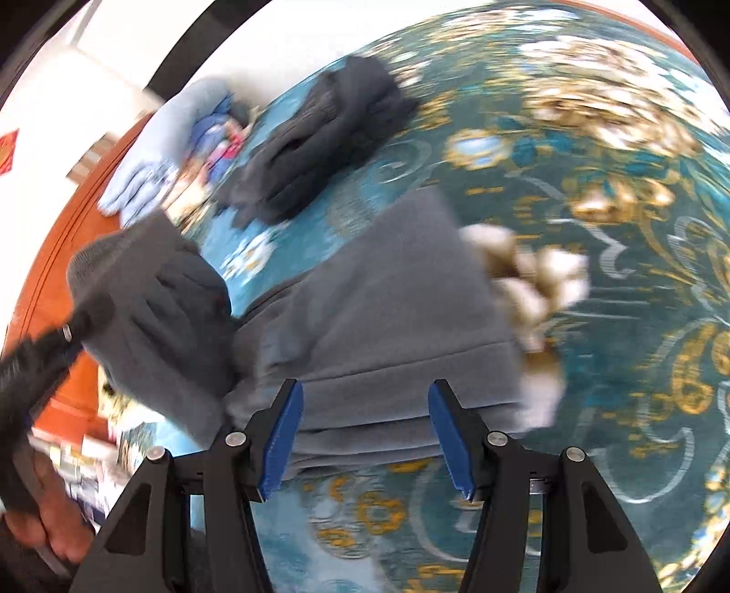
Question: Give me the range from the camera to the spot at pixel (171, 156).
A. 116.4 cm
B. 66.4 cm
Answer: B

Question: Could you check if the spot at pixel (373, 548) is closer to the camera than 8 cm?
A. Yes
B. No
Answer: B

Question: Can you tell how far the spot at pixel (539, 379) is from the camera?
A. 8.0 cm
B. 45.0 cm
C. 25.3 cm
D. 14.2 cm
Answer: D

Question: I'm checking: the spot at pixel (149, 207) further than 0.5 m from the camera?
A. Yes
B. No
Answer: A

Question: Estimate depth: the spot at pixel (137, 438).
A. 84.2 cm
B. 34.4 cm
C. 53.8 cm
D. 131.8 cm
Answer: C

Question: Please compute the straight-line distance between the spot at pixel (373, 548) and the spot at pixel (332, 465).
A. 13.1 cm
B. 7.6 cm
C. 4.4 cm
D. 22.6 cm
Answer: B

